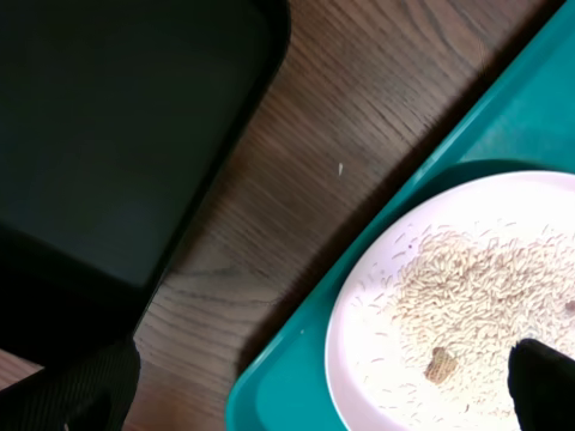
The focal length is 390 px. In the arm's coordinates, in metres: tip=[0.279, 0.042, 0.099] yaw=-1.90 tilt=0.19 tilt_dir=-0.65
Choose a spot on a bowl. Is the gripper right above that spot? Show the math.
Bowl: pixel (528, 199)
Spot straight below the gripper: (312, 225)
Offset right in the image ≈ 0.102 m
Offset up in the image ≈ 0.017 m
Image right, in the arm's axes = (cos(yaw), sin(yaw)) = (cos(-1.90), sin(-1.90)) = (-0.323, -0.946)
Image up, in the arm's axes = (-sin(yaw), cos(yaw)) = (0.946, -0.323)
Move = offset right · image right + offset up · image up = 0.102 · (-0.323, -0.946) + 0.017 · (0.946, -0.323) = (-0.017, -0.102) m
Goal = tip + move = (0.279, 0.042) + (-0.017, -0.102) = (0.262, -0.060) m
Distance to move = √((-0.017)² + (-0.102)²) = 0.103 m
Lined up (within 0.02 m)? 0.103 ≥ 0.02, so no
